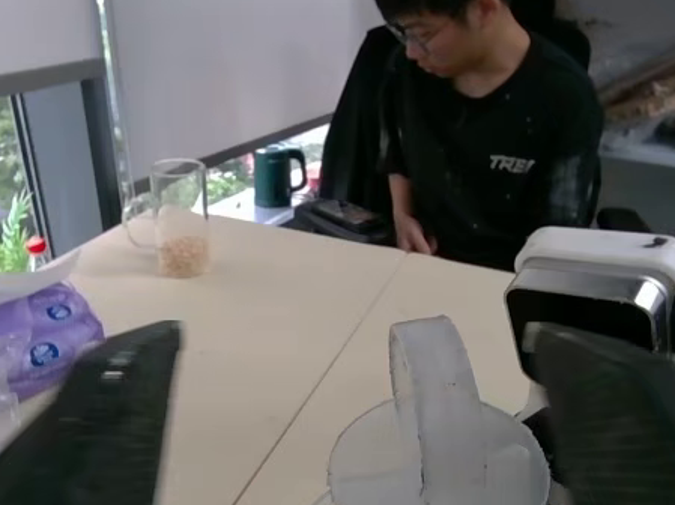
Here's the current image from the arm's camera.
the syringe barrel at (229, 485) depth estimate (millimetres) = not visible
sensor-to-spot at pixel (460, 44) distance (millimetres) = 949
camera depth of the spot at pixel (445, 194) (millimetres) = 1084
